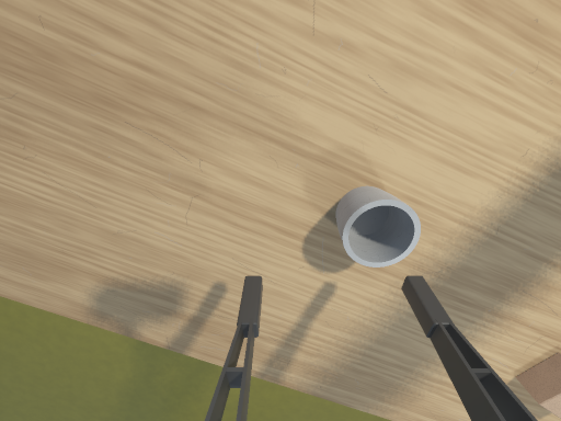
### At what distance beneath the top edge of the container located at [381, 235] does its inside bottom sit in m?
Approx. 0.035 meters.

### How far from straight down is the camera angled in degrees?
Approx. 22 deg.

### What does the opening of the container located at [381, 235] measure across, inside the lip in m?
Approx. 0.041 meters.

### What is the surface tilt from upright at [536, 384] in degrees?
Approx. 0 deg.

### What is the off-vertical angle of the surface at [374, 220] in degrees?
Approx. 90 deg.

